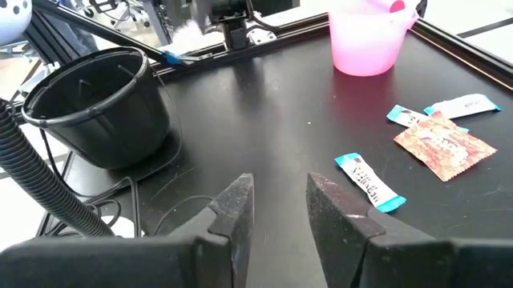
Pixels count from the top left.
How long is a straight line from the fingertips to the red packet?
Approximately 321 mm.
